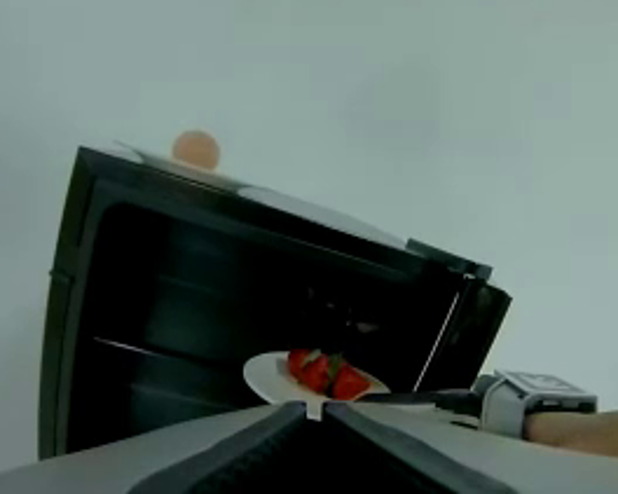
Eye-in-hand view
Query: checking depth order, pixel <394, 113> or pixel <216, 279> nearer the camera?
1) pixel <394, 113>
2) pixel <216, 279>
Result: 2)
Query: Guess how far pixel <202, 47> is from the lens.
1) 8.8 centimetres
2) 39.3 centimetres
3) 18.6 centimetres
4) 83.1 centimetres
Result: 4)
Query: Depth estimate for pixel <347, 17>, please.
1) 52.2 centimetres
2) 89.9 centimetres
3) 155.0 centimetres
Result: 2)
Query: So how far away from us is pixel <584, 368> in this picture?
1) 190.1 centimetres
2) 276.7 centimetres
3) 89.8 centimetres
4) 130.6 centimetres
Result: 3)
Query: How far into the scene is pixel <424, 104>, counting from the camera?
1) 45.2 centimetres
2) 63.6 centimetres
3) 89.5 centimetres
Result: 3)
